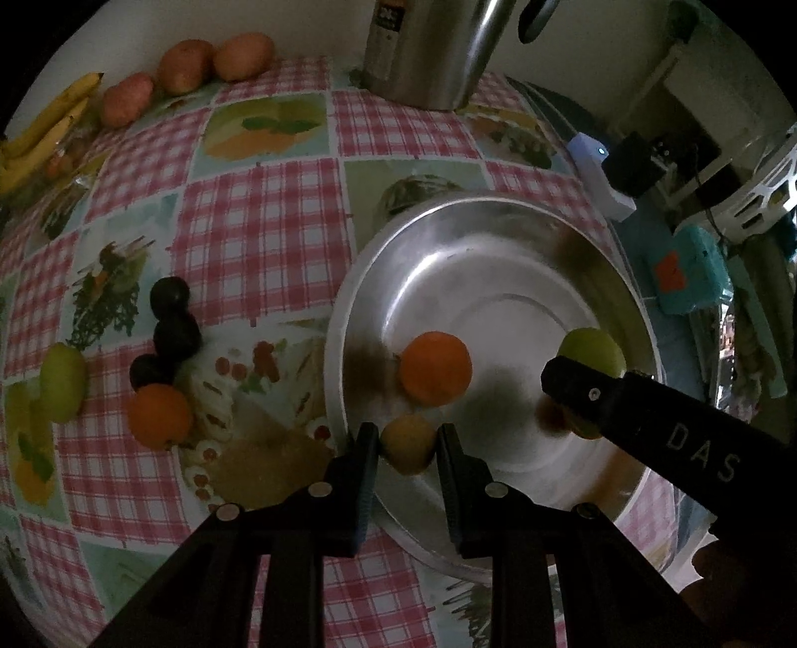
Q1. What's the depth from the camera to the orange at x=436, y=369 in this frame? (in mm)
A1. 141 mm

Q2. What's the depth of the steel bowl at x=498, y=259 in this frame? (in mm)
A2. 197 mm

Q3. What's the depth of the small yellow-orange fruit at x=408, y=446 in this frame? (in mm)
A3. 108 mm

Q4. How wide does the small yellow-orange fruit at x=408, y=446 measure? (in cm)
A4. 2.2 cm

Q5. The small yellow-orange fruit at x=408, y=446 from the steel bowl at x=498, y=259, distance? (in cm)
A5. 14.6 cm

